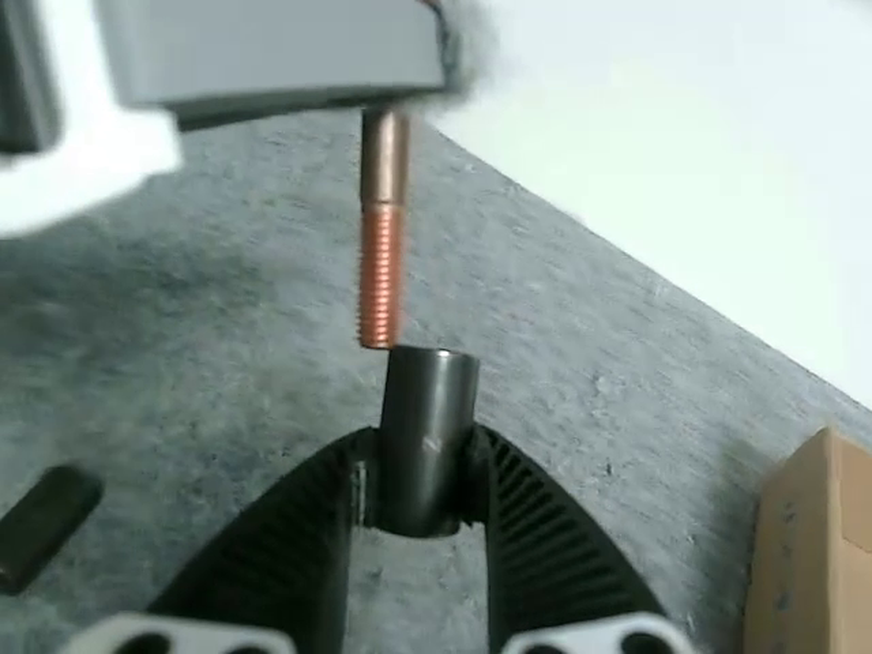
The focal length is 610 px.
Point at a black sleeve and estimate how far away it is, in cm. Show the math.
Pixel: (427, 395)
Edge pixels: (408, 535), (432, 348)
Span in pixels = √((432 - 408)² + (535 - 348)²) = 189 px
Actual span ≈ 3.7 cm
Depth = focal length · actual span / span in pixels = 610 · 3.7 / 189 = 11.9 cm
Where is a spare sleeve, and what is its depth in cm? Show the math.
Pixel: (44, 522)
Edge pixels: (14, 506), (62, 546)
Span in pixels = √((62 - 14)² + (546 - 506)²) = 62 px
Actual span ≈ 1.8 cm
Depth = focal length · actual span / span in pixels = 610 · 1.8 / 62 = 17.7 cm
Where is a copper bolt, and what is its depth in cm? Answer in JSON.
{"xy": [380, 245], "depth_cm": 12.7}
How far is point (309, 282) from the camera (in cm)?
31.9
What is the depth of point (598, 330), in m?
0.377
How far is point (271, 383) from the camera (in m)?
0.261
